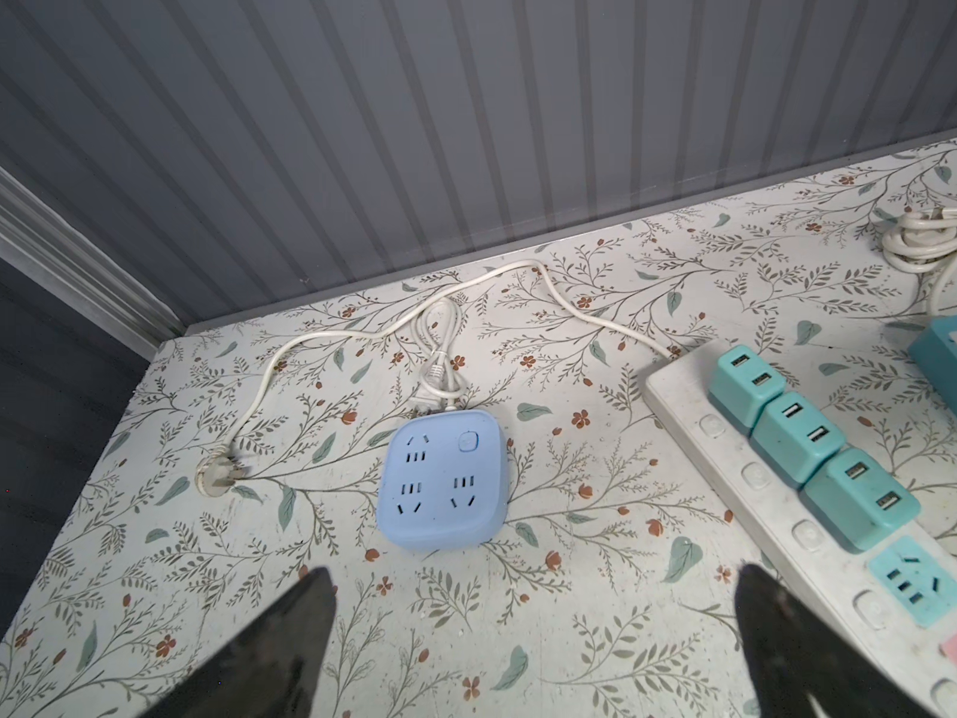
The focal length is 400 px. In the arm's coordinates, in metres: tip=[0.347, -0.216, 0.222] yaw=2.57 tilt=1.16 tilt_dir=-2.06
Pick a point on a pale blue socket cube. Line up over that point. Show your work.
Pale blue socket cube: pixel (443, 480)
Where the gripper would land: (587, 669)
Error right in the image ≈ -0.099 m
Error up in the image ≈ 0.111 m
Image right, in the arm's axes = (cos(yaw), sin(yaw)) = (cos(2.57), sin(2.57)) = (-0.841, 0.541)
Image up, in the arm's axes = (-sin(yaw), cos(yaw)) = (-0.541, -0.841)
Move = error right * image right + error up * image up = -0.099 * (-0.841, 0.541) + 0.111 * (-0.541, -0.841) = (0.023, -0.147) m
New position = tip + move = (0.347, -0.216) + (0.023, -0.147) = (0.370, -0.363) m
Length of the move = sqrt(0.023^2 + (-0.147)^2) = 0.149 m
Lined up to begin with (within 0.02 m)? 0.149 >= 0.02, so no
